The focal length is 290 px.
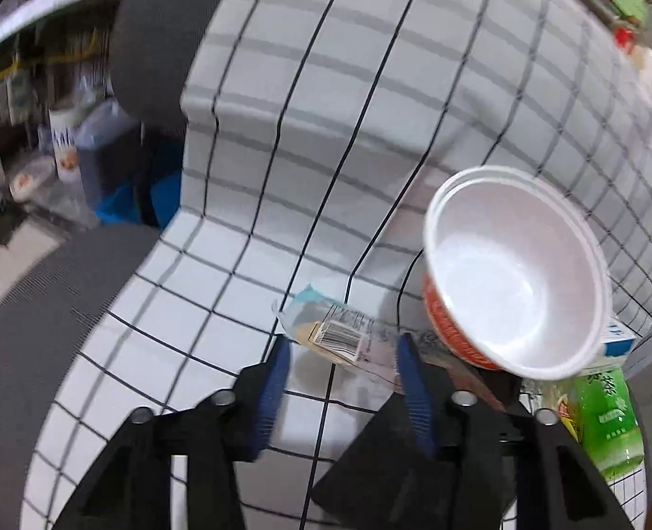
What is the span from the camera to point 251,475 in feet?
0.422

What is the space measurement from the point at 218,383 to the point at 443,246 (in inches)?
7.35

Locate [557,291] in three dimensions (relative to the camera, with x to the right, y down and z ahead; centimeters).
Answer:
(18.2, 2.0, 17.6)

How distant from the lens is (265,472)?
0.434 ft

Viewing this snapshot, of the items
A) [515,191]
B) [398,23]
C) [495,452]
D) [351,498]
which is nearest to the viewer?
[495,452]

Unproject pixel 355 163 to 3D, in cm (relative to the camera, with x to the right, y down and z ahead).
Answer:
(2.0, -7.0, 19.2)

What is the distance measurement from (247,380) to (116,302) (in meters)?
0.155

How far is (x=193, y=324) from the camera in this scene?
0.187 meters

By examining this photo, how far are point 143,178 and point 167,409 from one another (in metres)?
0.222

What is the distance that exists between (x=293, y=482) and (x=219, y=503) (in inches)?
4.63

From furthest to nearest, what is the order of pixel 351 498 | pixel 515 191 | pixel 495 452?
1. pixel 515 191
2. pixel 351 498
3. pixel 495 452

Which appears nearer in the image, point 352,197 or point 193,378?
point 193,378

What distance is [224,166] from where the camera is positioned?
20.8cm

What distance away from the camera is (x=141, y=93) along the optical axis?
0.169 m

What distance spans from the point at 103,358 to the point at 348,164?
0.214m

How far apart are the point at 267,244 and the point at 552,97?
268mm

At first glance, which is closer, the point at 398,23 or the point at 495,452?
the point at 495,452

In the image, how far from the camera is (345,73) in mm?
156

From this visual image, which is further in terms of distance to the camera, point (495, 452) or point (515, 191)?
point (515, 191)

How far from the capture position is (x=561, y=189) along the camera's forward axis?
0.181 m

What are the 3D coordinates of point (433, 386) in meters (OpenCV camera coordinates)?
(0.034, 0.039, 0.084)

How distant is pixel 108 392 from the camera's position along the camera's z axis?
0.130 metres

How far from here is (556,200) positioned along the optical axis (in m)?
0.175
